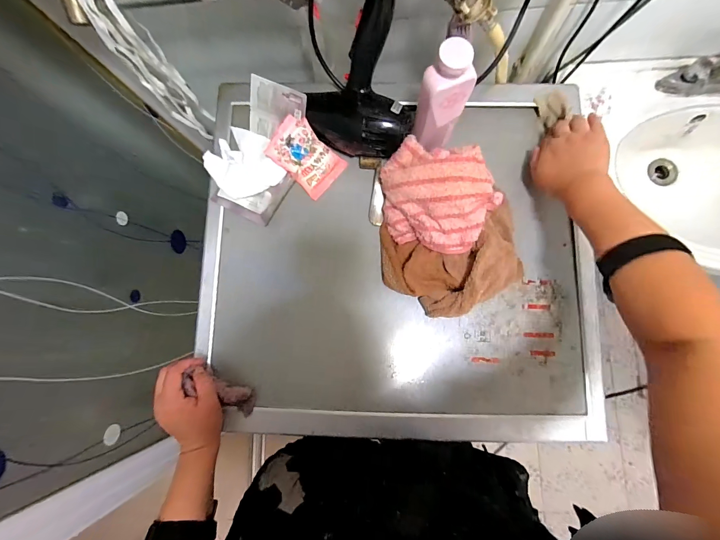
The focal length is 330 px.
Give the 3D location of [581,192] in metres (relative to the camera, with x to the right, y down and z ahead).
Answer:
(0.269, -0.093, 0.397)

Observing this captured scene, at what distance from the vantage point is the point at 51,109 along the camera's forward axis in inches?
20.14

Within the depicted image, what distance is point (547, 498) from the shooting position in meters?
1.203

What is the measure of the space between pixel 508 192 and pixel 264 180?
0.387 meters

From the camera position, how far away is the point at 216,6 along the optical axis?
58.1cm

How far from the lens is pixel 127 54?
0.418m

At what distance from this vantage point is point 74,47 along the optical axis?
1.745 ft

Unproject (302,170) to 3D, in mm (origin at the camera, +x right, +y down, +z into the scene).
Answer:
(-89, -153, 504)

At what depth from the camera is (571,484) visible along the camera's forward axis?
117.3 cm

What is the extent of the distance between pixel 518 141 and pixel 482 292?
0.278 metres

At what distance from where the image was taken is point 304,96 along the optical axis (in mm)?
460

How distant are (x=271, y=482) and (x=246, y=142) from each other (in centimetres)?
48.5

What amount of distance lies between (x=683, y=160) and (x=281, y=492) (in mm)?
1021

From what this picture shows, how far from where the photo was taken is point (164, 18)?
1.769ft

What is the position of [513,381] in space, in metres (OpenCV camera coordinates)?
(0.218, 0.159, 0.466)

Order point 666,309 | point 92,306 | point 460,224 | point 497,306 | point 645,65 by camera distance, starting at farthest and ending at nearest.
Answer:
point 645,65 > point 92,306 > point 497,306 > point 460,224 > point 666,309

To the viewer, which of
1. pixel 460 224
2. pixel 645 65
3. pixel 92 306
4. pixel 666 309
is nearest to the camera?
pixel 666 309

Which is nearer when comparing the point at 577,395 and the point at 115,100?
the point at 577,395

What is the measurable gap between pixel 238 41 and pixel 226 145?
279 millimetres

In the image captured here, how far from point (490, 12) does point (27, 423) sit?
0.824 metres

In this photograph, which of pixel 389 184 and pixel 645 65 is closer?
pixel 389 184

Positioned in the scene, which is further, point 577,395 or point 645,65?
point 645,65

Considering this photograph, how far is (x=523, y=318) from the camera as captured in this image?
18.95 inches
